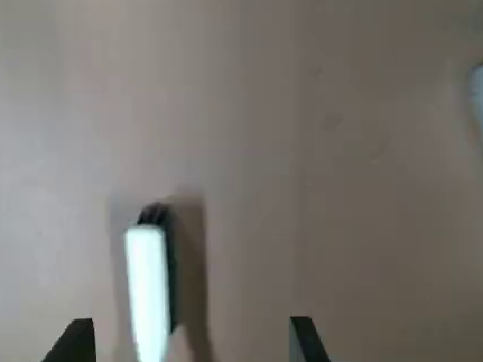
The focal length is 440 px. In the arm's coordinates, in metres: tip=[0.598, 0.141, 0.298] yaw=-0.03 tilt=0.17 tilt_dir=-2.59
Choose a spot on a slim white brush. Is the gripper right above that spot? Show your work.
Slim white brush: pixel (146, 252)
Going straight down, the gripper lands at: (251, 171)
Gap right in the picture ≈ -0.099 m
Gap up in the picture ≈ -0.073 m
Picture right, in the arm's axes = (cos(yaw), sin(yaw)) = (cos(-0.03), sin(-0.03)) = (1.000, -0.030)
Picture up, in the arm's axes = (-sin(yaw), cos(yaw)) = (0.030, 1.000)
Move = gap right · picture right + gap up · picture up = -0.099 · (1.000, -0.030) + (-0.073) · (0.030, 1.000) = (-0.101, -0.070) m
Target = tip + move = (0.598, 0.141) + (-0.101, -0.070) = (0.497, 0.071) m
Length of the move = √((-0.101)² + (-0.070)²) = 0.123 m
Lined up (within 0.02 m)? 0.123 ≥ 0.02, so no
